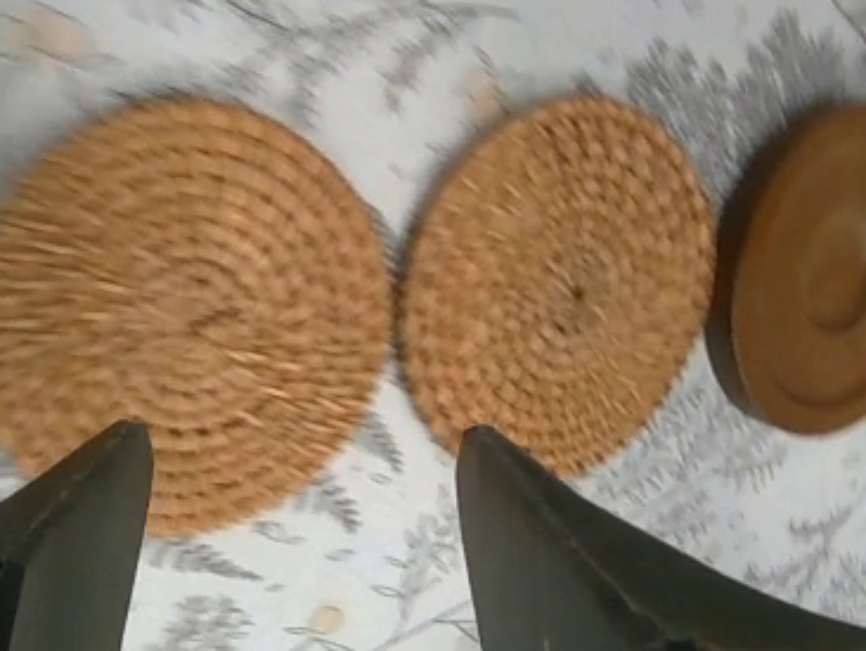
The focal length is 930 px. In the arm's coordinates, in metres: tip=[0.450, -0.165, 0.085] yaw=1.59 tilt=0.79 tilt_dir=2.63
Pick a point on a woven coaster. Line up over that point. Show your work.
Woven coaster: at (178, 273)
Going straight down, the gripper lands at: (175, 352)
Error right in the image ≈ 0.001 m
Error up in the image ≈ 0.018 m
Image right, in the arm's axes = (cos(yaw), sin(yaw)) = (cos(1.59), sin(1.59)) = (-0.019, 1.000)
Image up, in the arm's axes = (-sin(yaw), cos(yaw)) = (-1.000, -0.019)
Move = error right * image right + error up * image up = 0.001 * (-0.019, 1.000) + 0.018 * (-1.000, -0.019) = (-0.018, 0.001) m
Target = tip + move = (0.450, -0.165) + (-0.018, 0.001) = (0.432, -0.164) m
Length of the move = sqrt((-0.018)^2 + 0.001^2) = 0.018 m
Lined up before moving (within 0.02 m)? 0.018 < 0.02, so yes
